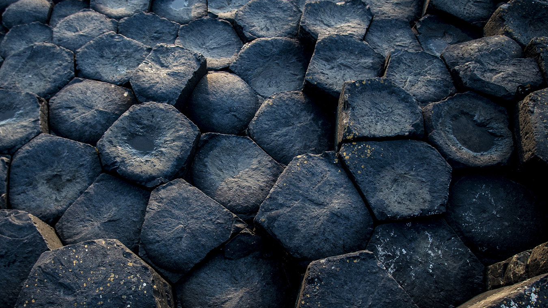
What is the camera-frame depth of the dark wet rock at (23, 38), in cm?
254.1
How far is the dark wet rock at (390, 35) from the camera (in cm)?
232.2
